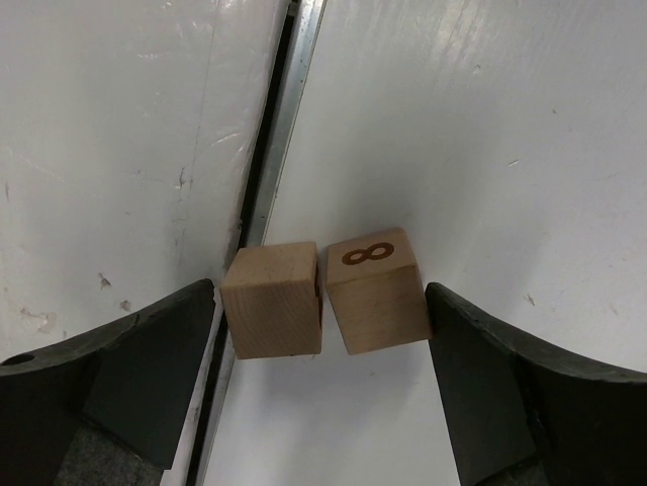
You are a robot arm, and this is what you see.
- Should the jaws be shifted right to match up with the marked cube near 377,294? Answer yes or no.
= Yes
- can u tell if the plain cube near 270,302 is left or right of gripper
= left
